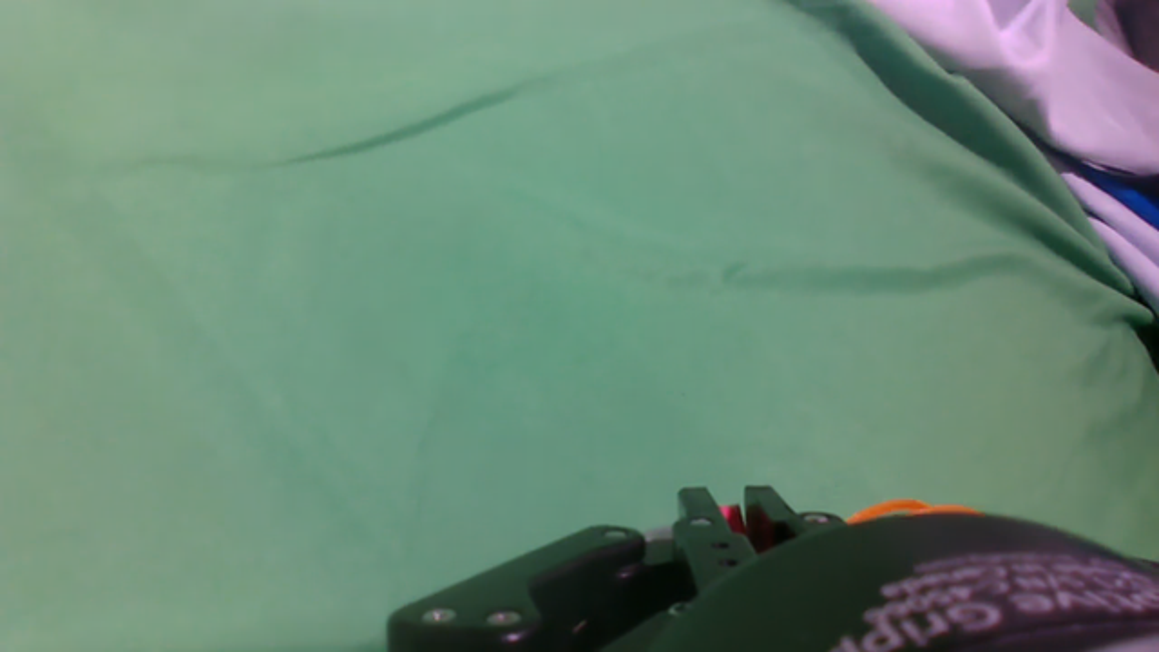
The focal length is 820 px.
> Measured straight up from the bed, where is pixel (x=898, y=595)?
About 6.0 inches.
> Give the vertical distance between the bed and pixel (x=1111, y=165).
About 1.2 inches.
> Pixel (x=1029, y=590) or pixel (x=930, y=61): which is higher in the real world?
Pixel (x=1029, y=590).
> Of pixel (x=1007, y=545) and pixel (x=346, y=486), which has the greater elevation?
Pixel (x=1007, y=545).
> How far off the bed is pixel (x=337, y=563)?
About 0.0 inches.
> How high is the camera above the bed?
About 8.1 inches.
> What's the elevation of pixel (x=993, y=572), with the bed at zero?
About 6.2 inches.
